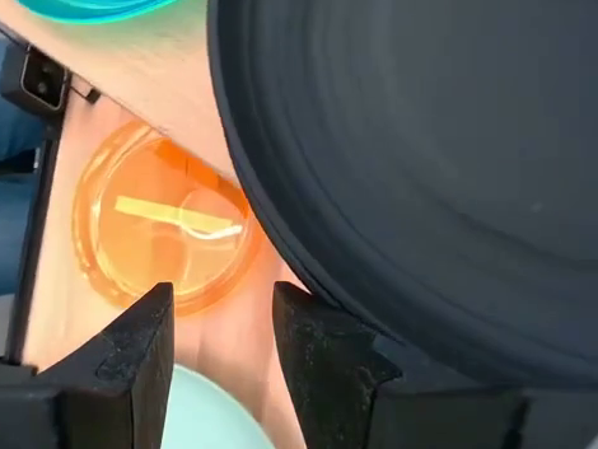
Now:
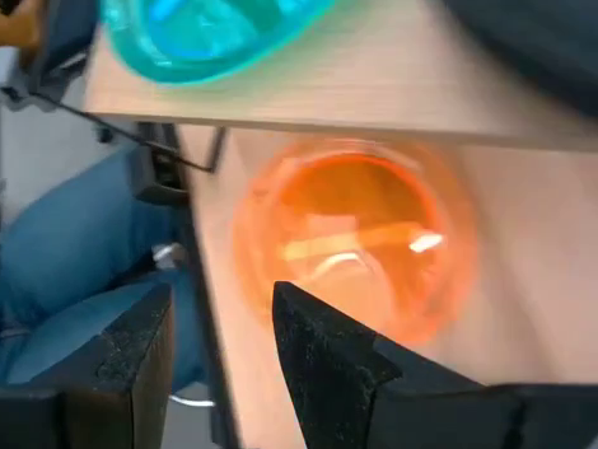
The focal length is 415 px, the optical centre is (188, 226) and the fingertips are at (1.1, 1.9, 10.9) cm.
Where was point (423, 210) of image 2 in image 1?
[242, 204]
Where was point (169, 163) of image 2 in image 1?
[54, 75]
